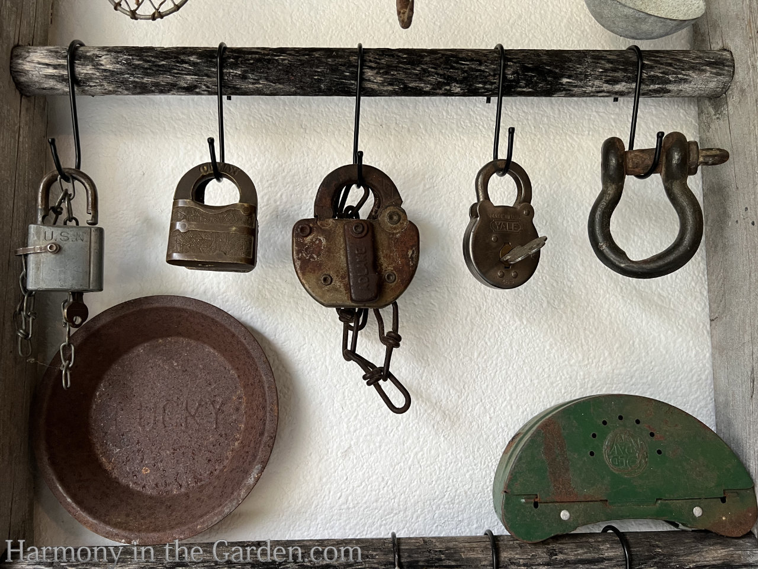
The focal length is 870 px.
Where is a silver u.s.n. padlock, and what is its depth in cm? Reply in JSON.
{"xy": [64, 243], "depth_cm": 55.5}
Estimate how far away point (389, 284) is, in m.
0.57
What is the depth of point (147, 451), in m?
0.61
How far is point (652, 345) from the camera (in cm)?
63.3
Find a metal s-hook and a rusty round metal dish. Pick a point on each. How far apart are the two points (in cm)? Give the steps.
Metal s-hook: pixel (355, 154), depth ≈ 57.8 cm
Rusty round metal dish: pixel (156, 421), depth ≈ 61.2 cm
Gap across the image ≈ 23.2 cm
Depth gap = 61.2 - 57.8 = 3.4 cm
Total distance = √(gap across the image² + depth gap²) = √(23.2² + 3.4²) = 23.4 cm
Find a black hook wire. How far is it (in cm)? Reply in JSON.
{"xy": [73, 115], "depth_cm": 57.7}
